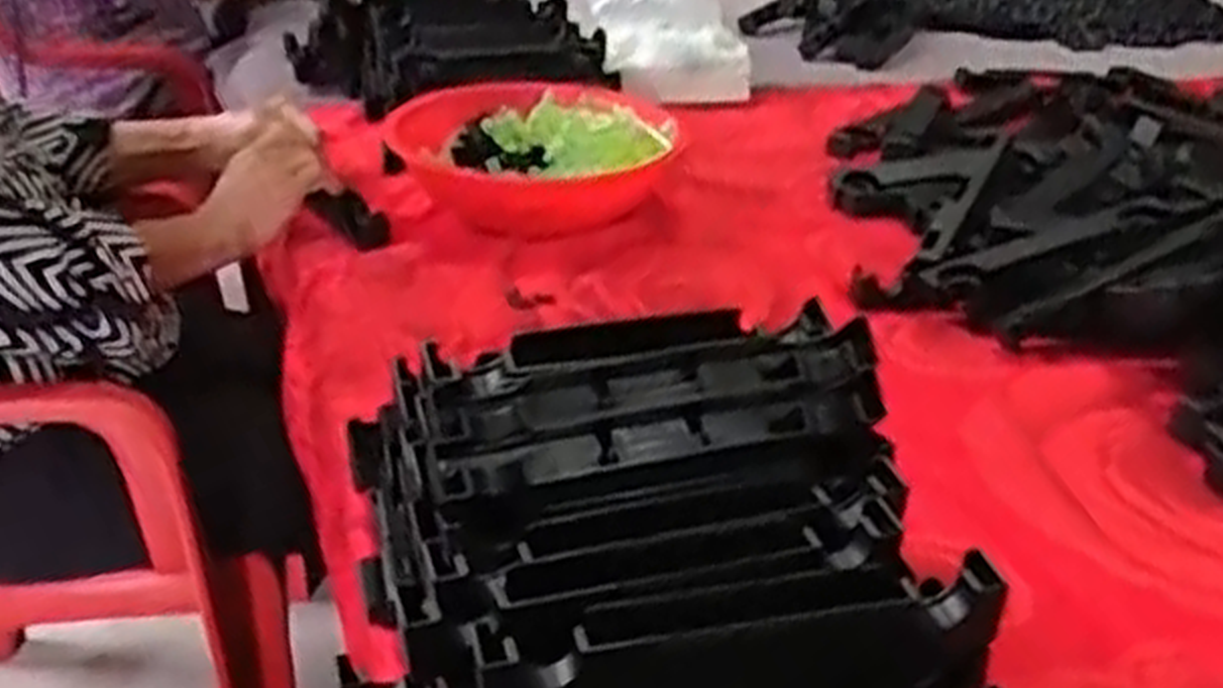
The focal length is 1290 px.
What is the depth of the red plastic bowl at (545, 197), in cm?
123.2
